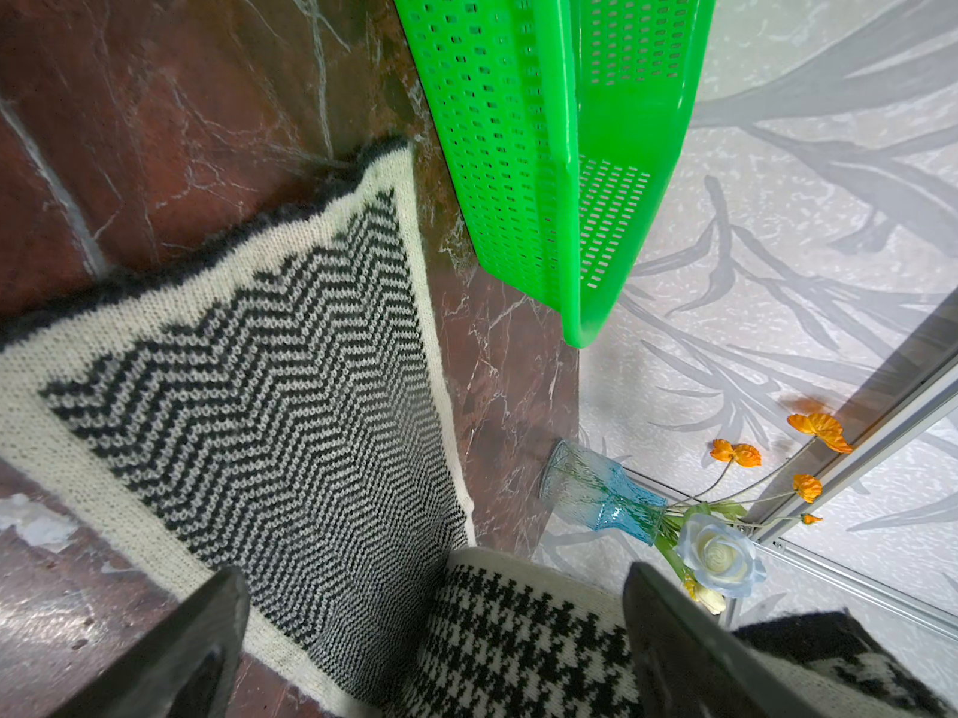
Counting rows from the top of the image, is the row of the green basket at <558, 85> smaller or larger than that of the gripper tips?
smaller
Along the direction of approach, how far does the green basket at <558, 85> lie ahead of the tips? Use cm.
10.6 cm
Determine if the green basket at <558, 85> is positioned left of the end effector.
no
